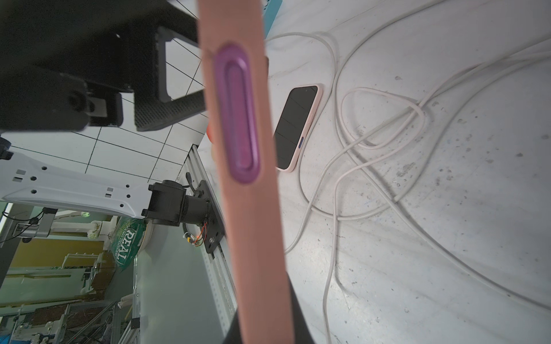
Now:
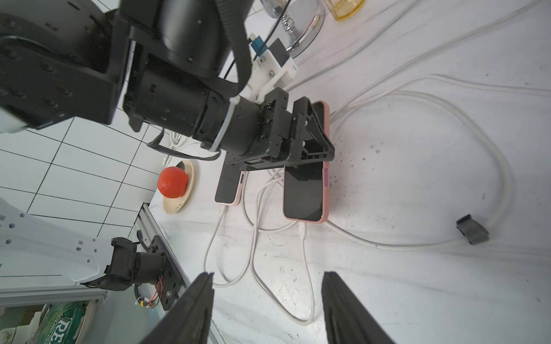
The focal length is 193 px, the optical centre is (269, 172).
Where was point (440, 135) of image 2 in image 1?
out of view
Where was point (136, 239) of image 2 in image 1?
[185, 181]
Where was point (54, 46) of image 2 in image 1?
moved
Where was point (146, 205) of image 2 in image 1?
[195, 146]
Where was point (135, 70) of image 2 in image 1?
moved
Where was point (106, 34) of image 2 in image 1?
moved
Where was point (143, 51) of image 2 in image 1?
moved
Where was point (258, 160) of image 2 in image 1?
moved
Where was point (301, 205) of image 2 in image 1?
moved
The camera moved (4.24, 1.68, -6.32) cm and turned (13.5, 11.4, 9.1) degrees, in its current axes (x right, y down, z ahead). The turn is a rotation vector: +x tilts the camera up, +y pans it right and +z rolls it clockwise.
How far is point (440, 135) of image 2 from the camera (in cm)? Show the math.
Match in image 1: out of view, so can't triangulate
Depth ≈ 22.0 cm
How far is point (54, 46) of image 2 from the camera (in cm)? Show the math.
Match in image 1: it moved, so can't triangulate
Depth ≈ 11.1 cm
